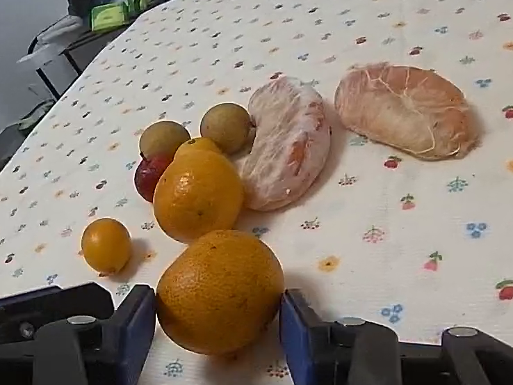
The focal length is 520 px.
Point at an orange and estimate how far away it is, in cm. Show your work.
Pixel: (218, 293)
Edges: (175, 341), (266, 246)
Size in the image = √((266 - 175)² + (341 - 246)²) = 132 px
Physical size ≈ 4.1 cm
Depth = focal length · physical size / size in the image = 520 · 4.1 / 132 = 16.2 cm
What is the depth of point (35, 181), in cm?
36.2
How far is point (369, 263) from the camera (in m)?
0.173
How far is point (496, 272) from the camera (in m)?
0.144
